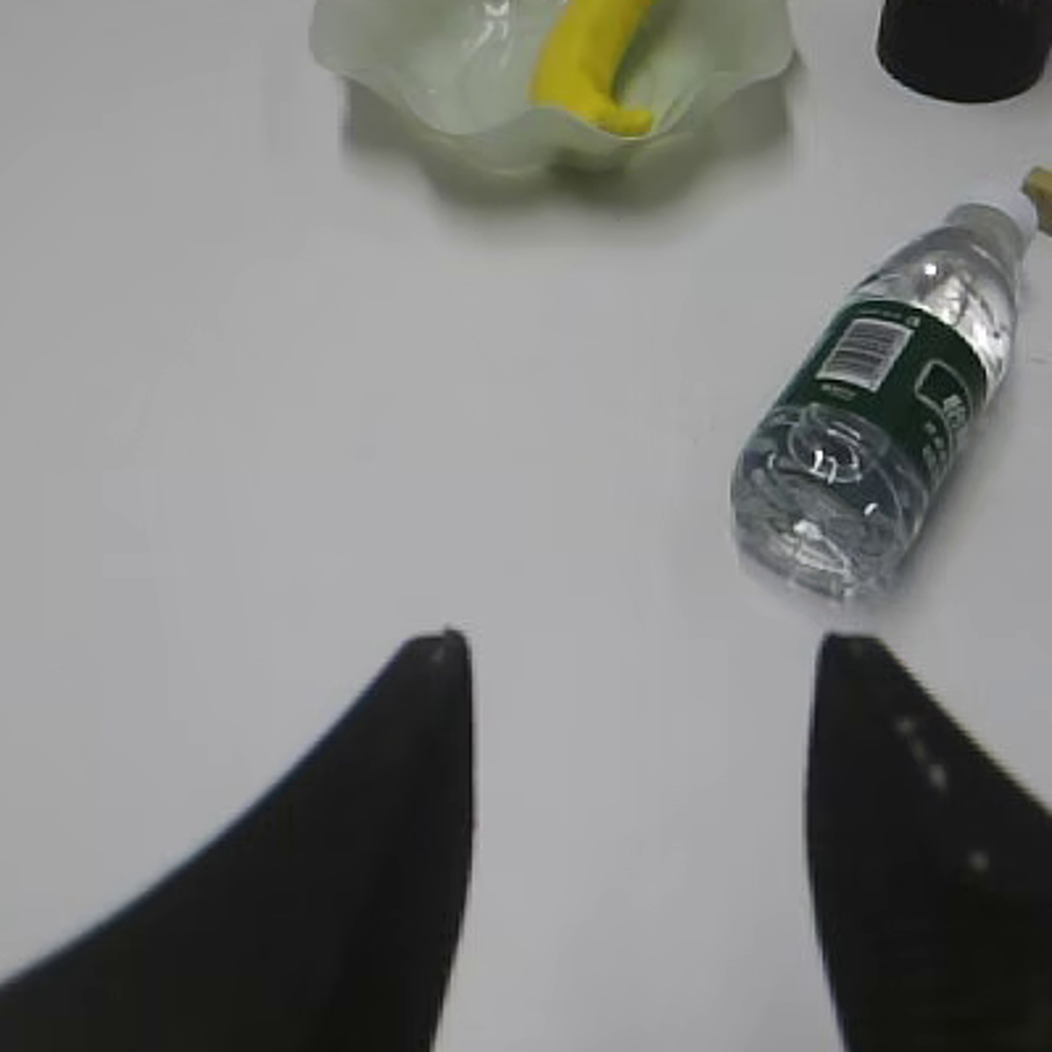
**How wide should I open the fingers to get around the bottle?
A: 11 centimetres B: 3 centimetres C: 5 centimetres**
C

**Give the depth of the bottle relative to the camera.
A: 38 centimetres B: 74 centimetres C: 20 centimetres**
A

**How far does the camera sit from the dark green label?
A: 165 centimetres B: 82 centimetres C: 20 centimetres D: 40 centimetres**
D

